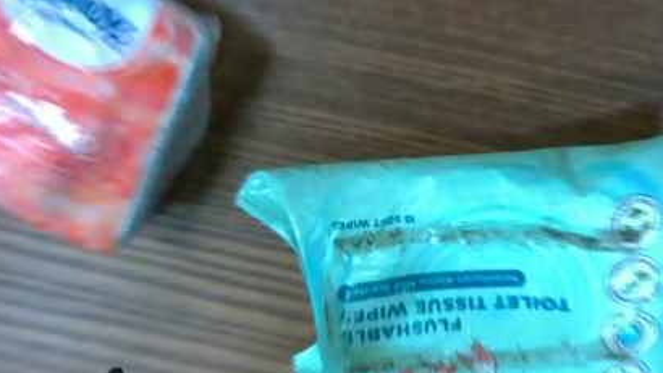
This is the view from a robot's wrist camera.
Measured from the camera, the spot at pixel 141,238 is eighteen centimetres away.
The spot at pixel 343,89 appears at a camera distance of fifteen centimetres.
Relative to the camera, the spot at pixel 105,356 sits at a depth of nineteen centimetres.
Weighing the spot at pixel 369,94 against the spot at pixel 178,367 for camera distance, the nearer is the spot at pixel 369,94.
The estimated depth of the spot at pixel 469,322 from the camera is fourteen centimetres.
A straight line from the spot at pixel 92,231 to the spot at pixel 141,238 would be three centimetres long.
